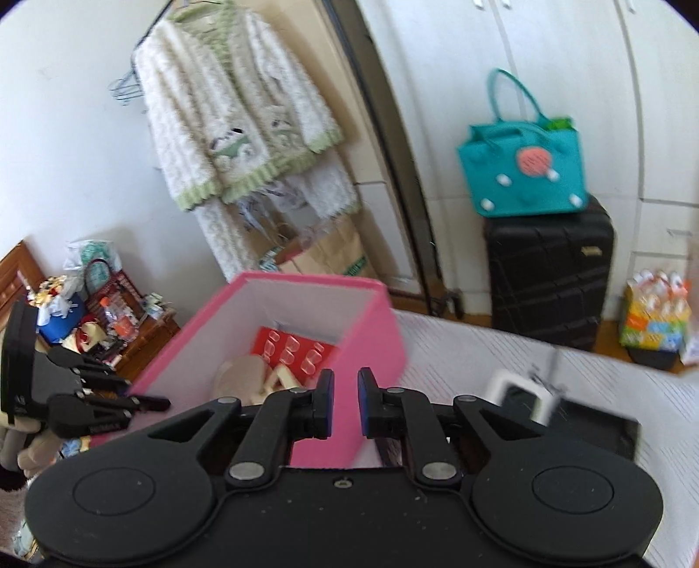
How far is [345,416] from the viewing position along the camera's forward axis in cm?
25.2

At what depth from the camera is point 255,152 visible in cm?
84.2

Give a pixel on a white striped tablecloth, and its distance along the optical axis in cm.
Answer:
[481,350], 31.8 cm

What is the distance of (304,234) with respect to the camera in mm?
1244

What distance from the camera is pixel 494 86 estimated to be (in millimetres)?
647

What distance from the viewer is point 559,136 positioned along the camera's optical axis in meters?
0.524

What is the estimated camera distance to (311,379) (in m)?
0.354

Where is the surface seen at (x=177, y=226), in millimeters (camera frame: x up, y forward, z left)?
(357, 1341, 758)

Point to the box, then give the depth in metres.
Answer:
(375, 331), 0.277 metres

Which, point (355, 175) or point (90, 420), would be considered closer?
point (90, 420)

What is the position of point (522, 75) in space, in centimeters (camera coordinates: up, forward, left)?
(58.9, 58.7, -46.9)

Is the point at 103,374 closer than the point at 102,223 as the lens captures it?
Yes

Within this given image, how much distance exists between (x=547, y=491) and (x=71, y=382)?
367 mm

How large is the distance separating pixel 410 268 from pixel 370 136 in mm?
583

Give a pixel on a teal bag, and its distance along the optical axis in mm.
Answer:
(524, 170), 606 mm

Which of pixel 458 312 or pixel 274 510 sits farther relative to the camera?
pixel 458 312

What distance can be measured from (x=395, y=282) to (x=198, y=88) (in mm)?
1114

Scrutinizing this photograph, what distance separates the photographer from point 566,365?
261mm

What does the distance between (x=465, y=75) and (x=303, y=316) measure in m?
0.779

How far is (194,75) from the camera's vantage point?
2.204ft

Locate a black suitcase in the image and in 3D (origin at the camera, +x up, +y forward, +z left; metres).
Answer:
(551, 279), at (0.062, 0.712, -0.540)
